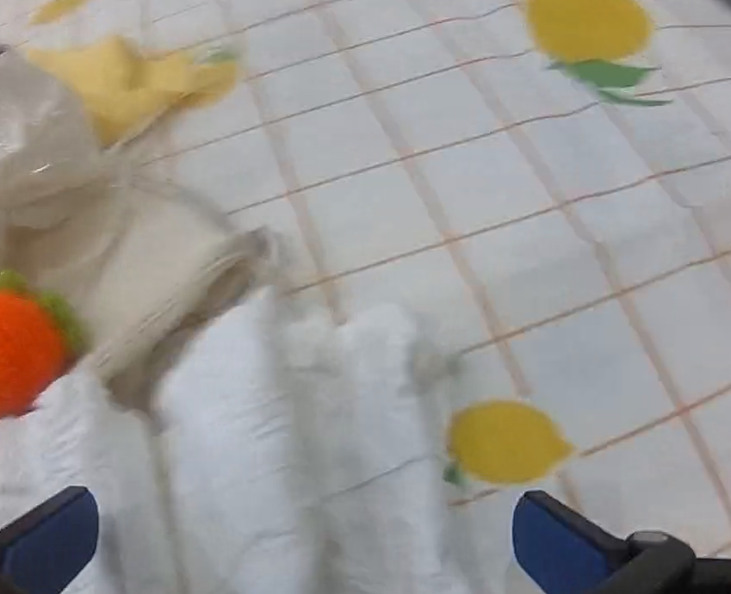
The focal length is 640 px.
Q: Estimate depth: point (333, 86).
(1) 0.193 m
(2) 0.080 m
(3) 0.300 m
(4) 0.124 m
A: 3
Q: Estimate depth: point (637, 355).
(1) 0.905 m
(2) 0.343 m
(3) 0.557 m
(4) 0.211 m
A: 4
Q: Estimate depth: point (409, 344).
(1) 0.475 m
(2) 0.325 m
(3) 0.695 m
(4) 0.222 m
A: 4
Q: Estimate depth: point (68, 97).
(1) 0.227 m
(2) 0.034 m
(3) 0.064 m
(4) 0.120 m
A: 1
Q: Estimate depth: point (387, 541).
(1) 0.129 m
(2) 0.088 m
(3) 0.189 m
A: 3
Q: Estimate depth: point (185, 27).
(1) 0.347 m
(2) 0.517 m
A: 1
